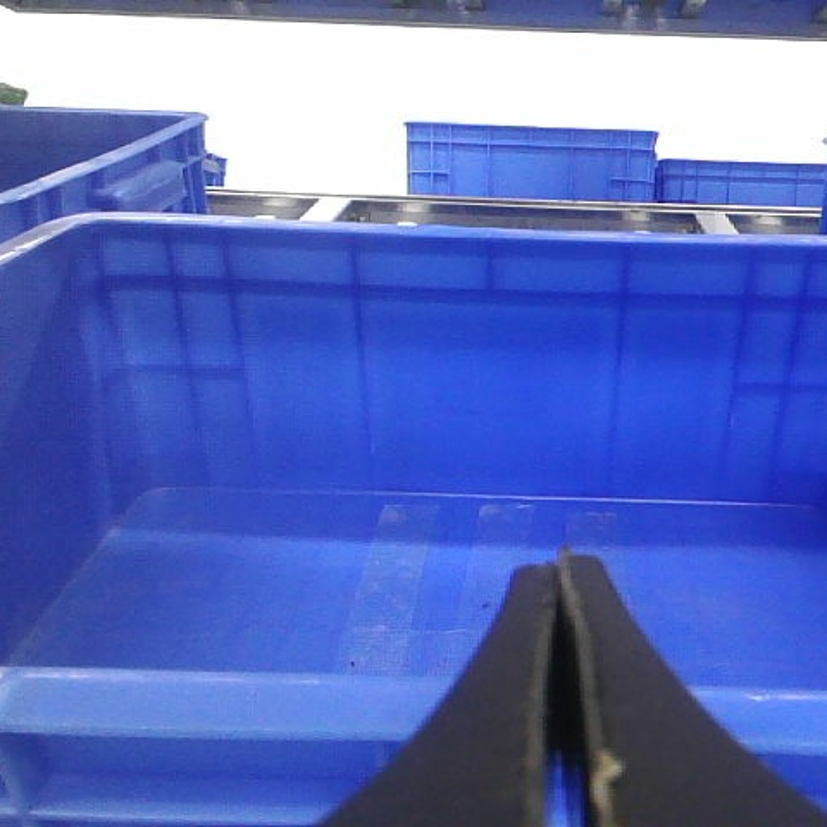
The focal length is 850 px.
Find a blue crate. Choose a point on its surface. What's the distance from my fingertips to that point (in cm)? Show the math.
Where the fingertips would meet: at (564, 626), depth ≈ 11.7 cm
Blue crate: at (453, 159), depth ≈ 146.2 cm
Forward = object depth − fingertip depth = 146.2 − 11.7 = 134.5 cm
Right of the fingertips ≈ -15.5 cm
Down from the fingertips ≈ -43.5 cm
Straight-line distance = √(forward² + right² + down²) = √(134.5² + (-15.5)² + (-43.5)²) = 142.2 cm
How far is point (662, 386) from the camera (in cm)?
46.2
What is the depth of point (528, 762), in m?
0.069
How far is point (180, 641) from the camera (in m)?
0.394
